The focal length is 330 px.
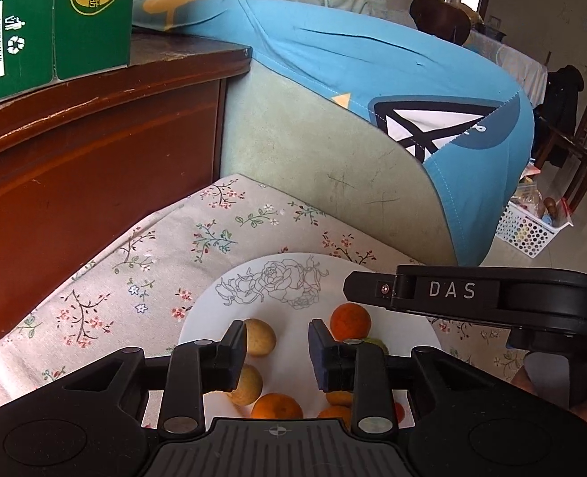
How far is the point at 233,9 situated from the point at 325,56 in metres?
0.127

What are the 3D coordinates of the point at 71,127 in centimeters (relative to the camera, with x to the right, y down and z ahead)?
(-15.9, -8.2, 19.1)

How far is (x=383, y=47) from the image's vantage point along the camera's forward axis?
0.252 m

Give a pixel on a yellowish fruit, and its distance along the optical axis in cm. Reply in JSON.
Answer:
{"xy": [261, 336], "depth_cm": 21.9}

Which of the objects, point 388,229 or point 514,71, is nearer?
point 388,229

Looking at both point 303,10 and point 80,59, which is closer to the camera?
point 80,59

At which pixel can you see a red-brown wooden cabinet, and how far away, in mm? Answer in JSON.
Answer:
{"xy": [55, 162], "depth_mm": 194}

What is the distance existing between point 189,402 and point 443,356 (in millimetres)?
74

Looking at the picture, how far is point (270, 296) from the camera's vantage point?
10.71 inches

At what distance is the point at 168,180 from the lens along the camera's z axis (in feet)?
1.075

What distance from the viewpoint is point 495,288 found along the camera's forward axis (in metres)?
0.098

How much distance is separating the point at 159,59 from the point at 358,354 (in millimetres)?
254

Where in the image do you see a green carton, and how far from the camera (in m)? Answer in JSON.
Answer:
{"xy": [51, 15], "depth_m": 0.120}

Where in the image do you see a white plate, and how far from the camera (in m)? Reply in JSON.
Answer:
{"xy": [212, 310], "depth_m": 0.245}

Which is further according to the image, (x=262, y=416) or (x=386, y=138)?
(x=386, y=138)

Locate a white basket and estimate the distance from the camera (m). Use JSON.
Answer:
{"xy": [528, 230], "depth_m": 0.984}

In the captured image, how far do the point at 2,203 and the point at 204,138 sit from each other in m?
0.226

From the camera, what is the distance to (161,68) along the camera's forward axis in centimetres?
22.5

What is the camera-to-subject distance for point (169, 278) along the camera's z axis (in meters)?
0.270

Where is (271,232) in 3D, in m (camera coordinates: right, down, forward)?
(-0.022, -0.006, 0.333)

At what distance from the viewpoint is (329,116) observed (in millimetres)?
310

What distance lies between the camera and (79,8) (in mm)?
132
